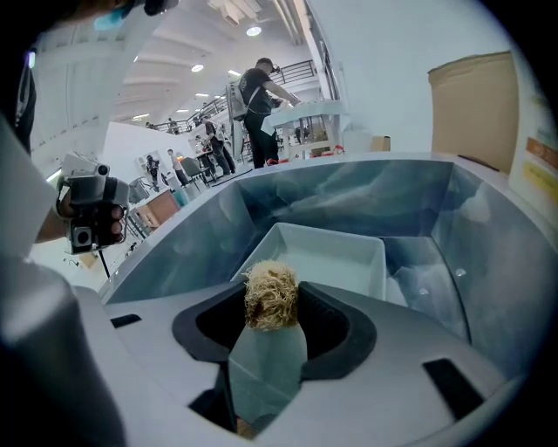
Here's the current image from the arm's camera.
Prompt: What's the distance from my viewpoint to the pan at (x=340, y=257)?
Response: Approximately 17.0 cm.

Prompt: Give the depth of the spot at pixel (x=192, y=170) relative to the camera.
Response: Approximately 248.0 cm.

Prompt: How much larger is the depth of the spot at pixel (x=202, y=197) than that of the spot at pixel (x=179, y=242)?
Response: Approximately 5.4 cm.

Prompt: Report the depth value at the scrubber at (x=271, y=298).
Response: Approximately 8.5 cm.

Prompt: Not the pixel distance, the real one: how far is the scrubber at (x=271, y=298) from the pan at (x=340, y=257)?
Response: Approximately 12.6 cm.

